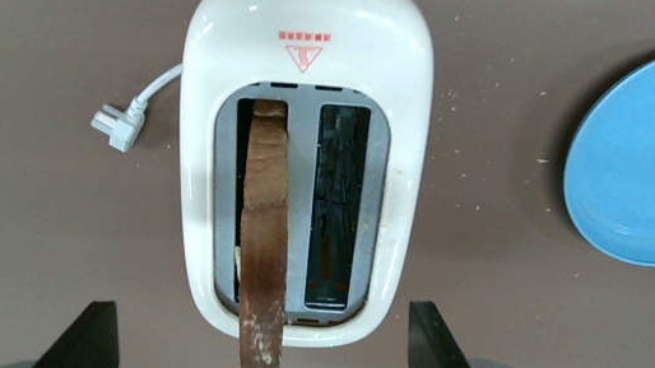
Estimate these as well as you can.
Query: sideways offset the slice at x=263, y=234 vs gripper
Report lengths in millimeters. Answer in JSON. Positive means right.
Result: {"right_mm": -3}
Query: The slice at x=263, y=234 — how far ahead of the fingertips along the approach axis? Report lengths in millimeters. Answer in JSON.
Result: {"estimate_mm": 34}
